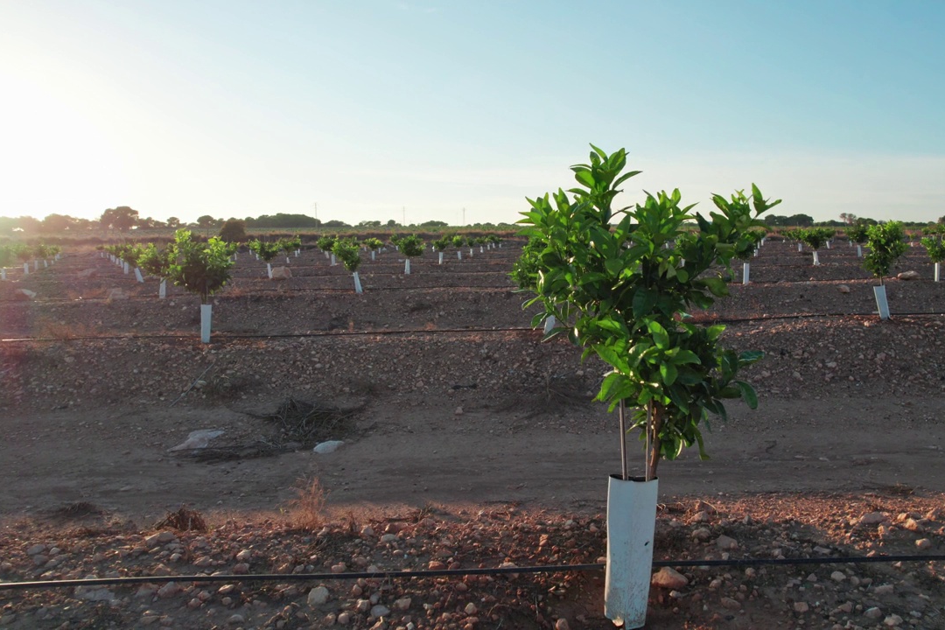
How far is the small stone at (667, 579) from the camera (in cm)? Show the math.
Endpoints: (652, 575), (688, 581)
Real size ≈ 24.1 cm
Size in the image = √((688 - 652)² + (581 - 575)²) = 36 px
Focal length ≈ 650 px
Depth = focal length · real size / size in the image = 650 · 24.1 / 36 = 435.1 cm
